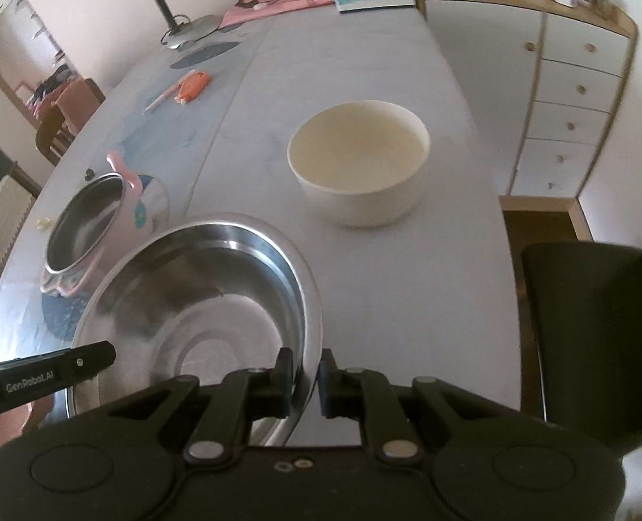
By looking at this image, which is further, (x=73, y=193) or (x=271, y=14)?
(x=271, y=14)

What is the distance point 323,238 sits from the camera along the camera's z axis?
0.905 ft

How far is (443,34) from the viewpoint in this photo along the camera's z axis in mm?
573

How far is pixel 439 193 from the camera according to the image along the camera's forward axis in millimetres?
271

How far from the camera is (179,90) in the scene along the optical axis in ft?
1.714

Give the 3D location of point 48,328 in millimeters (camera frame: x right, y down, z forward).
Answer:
(-351, 83, 310)

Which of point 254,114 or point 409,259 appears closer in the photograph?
point 409,259

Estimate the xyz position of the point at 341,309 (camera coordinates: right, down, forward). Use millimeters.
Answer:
(15, 36, 241)

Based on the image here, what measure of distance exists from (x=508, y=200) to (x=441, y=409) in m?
1.185

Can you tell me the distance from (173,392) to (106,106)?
85.0cm

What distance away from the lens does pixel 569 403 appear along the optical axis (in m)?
0.387

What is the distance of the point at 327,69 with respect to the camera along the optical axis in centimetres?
42.2

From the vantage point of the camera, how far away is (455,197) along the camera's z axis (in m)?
0.266

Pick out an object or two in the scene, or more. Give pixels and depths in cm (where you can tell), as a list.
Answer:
- cream bowl (358, 163): 29.7 cm
- white drawer cabinet (572, 97)

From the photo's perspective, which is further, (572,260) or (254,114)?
(572,260)

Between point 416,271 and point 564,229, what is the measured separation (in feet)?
3.757

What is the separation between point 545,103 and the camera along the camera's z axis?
66.3 centimetres

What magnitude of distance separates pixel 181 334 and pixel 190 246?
0.059 meters
